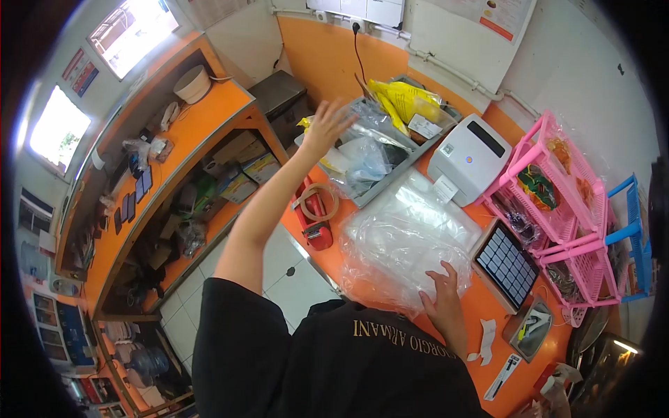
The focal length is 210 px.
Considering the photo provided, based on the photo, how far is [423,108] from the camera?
514 mm

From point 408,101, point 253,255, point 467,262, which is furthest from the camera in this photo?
point 408,101

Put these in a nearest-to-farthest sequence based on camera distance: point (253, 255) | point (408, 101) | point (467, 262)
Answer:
point (253, 255)
point (467, 262)
point (408, 101)

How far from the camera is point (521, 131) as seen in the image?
1.809ft

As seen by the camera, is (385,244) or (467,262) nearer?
(467,262)

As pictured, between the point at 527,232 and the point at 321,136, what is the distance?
64.1cm

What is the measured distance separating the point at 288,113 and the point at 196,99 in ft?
2.331

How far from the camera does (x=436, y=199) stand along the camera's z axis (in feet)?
1.829

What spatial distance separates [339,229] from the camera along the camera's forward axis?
1.907ft

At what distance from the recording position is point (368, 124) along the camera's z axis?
60.1 centimetres

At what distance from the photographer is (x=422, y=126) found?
544 mm

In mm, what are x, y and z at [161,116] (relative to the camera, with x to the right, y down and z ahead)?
(-1062, -560, 848)

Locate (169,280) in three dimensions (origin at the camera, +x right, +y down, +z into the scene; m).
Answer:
(-1.450, 0.600, 1.327)

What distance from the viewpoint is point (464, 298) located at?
487mm

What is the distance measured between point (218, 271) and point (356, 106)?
0.591 m

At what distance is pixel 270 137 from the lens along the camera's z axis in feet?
3.505

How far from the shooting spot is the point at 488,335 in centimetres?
43.5

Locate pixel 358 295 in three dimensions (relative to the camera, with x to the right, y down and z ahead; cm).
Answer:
(4.7, 20.9, 49.3)

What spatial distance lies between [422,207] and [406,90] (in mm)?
349

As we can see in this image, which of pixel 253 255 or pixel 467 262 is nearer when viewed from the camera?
pixel 253 255

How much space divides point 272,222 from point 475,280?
1.771 feet

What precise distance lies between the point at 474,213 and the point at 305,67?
1.471m
